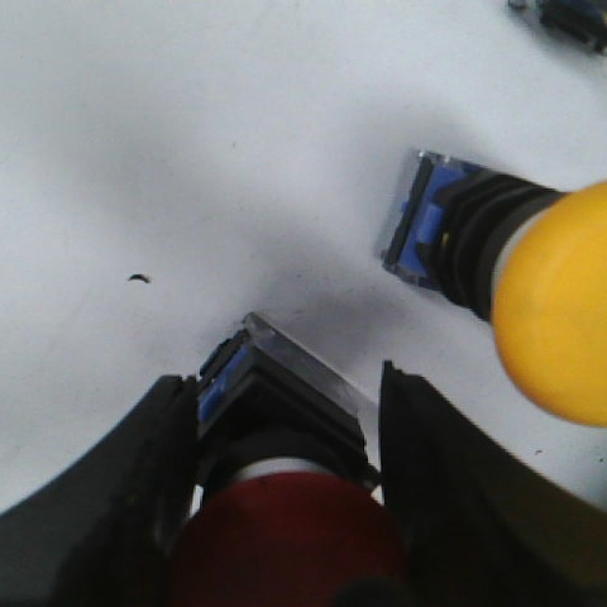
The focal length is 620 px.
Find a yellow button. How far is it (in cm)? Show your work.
Location: (591, 321)
Edges: (591, 187), (591, 424)
Apparent size = 424 - 187 = 237 px
True size ≈ 3.5 cm
Distance from the camera = focal length * true size / apparent size = 620 * 3.5 / 237 = 9.2 cm
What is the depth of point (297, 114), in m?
0.151
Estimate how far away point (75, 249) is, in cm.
15.5
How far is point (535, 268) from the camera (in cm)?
8.7
